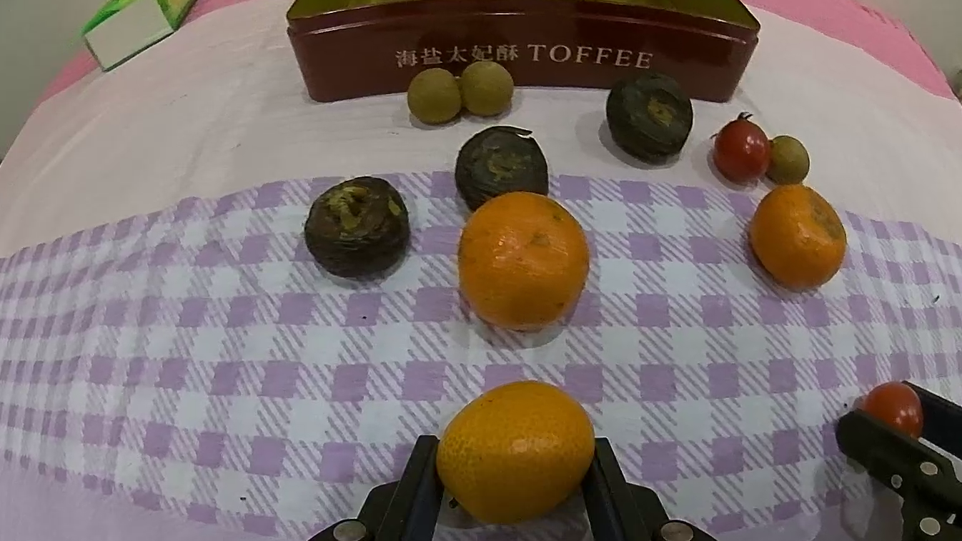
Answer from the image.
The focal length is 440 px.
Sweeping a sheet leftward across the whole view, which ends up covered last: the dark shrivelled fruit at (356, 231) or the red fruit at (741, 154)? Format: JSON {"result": "the dark shrivelled fruit"}
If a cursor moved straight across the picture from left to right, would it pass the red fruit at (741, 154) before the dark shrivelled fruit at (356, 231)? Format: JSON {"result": "no"}
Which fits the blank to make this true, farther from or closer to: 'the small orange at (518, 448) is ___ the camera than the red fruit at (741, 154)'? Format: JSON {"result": "closer to"}
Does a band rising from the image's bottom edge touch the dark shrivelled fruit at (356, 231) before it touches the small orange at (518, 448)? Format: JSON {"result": "no"}
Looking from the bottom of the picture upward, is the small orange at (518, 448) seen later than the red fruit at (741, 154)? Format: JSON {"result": "no"}
